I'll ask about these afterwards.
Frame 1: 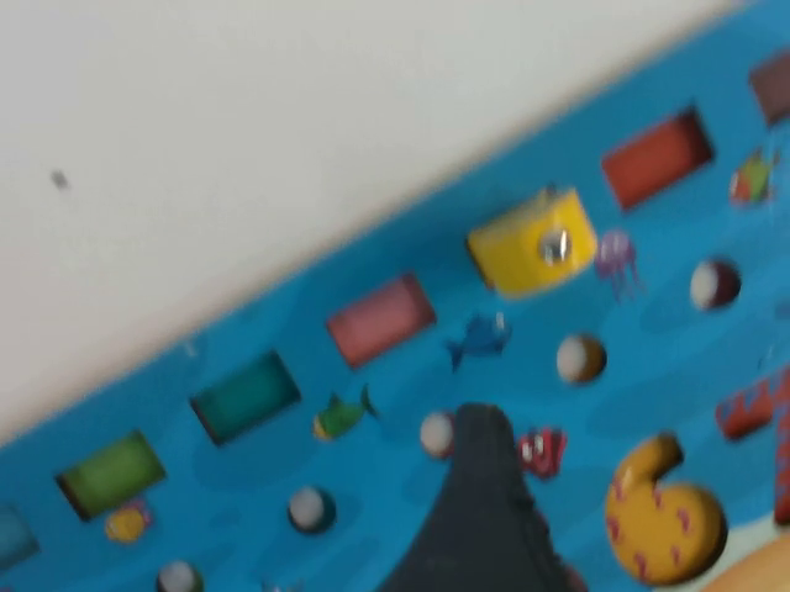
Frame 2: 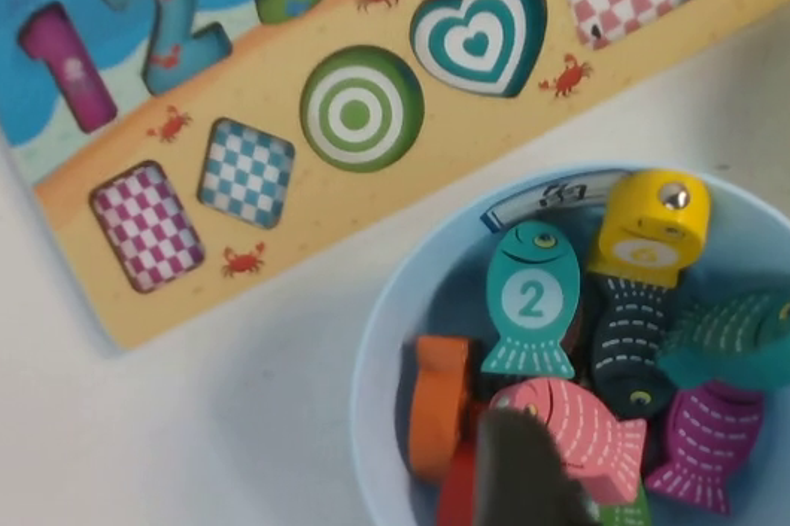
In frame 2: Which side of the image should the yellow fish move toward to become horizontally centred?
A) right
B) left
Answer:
B) left
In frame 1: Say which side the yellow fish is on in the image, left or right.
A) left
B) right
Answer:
A) left
